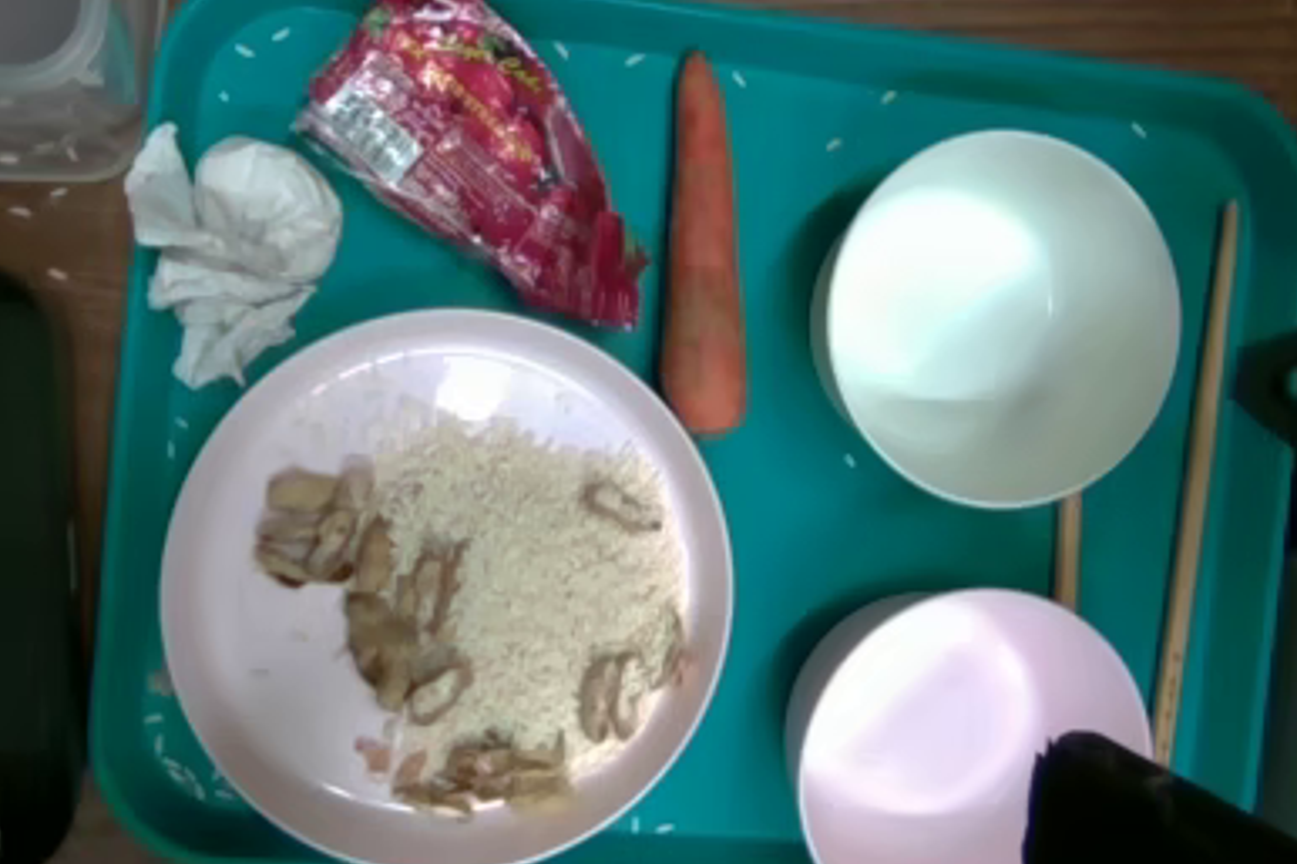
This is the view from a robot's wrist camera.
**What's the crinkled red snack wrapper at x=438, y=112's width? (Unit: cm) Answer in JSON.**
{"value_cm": 6.1}

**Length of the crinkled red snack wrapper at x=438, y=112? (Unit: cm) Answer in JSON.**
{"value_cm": 11.4}

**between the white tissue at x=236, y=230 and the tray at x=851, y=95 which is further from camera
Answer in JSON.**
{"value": "tray"}

